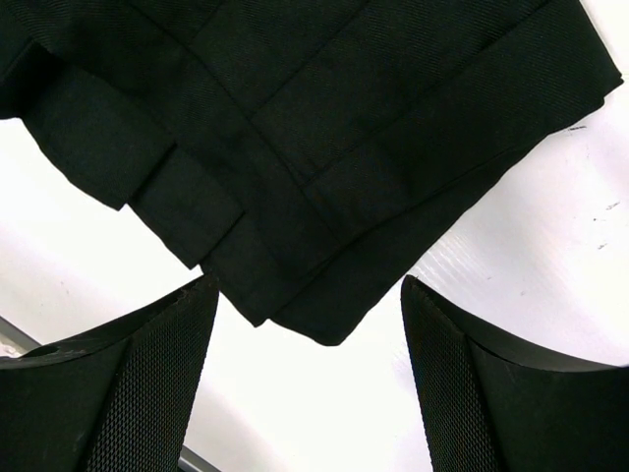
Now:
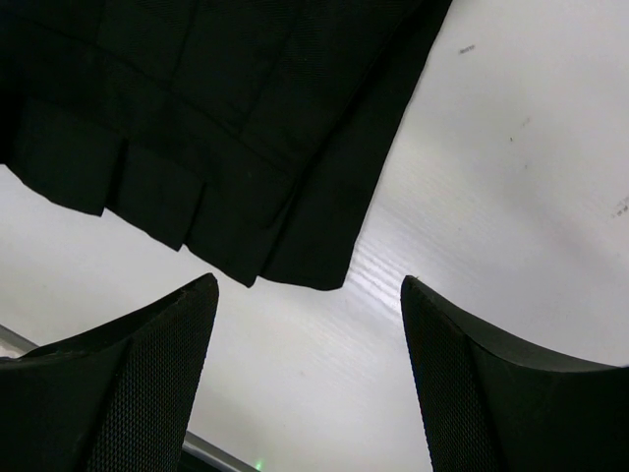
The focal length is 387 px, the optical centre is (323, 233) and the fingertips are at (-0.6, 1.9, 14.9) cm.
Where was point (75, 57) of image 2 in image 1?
[157, 53]
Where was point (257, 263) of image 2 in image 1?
[272, 306]
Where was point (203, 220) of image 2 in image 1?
[228, 248]
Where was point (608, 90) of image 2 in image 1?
out of view
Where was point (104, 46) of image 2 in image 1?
[196, 52]
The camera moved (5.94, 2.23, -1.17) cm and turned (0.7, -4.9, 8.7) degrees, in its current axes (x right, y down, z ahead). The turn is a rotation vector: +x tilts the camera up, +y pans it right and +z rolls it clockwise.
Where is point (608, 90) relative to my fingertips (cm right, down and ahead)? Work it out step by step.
In image 1: out of view, so can't triangulate
Estimated depth ≈ 18.1 cm
Right of the camera ≈ 13.6 cm
Down from the camera ≈ -6.8 cm
Offset = (right, down, depth) − fingertips = (13.6, -6.8, 18.1) − (-0.6, 1.9, 14.9) = (14.2, -8.7, 3.2) cm
Between the fingers? no
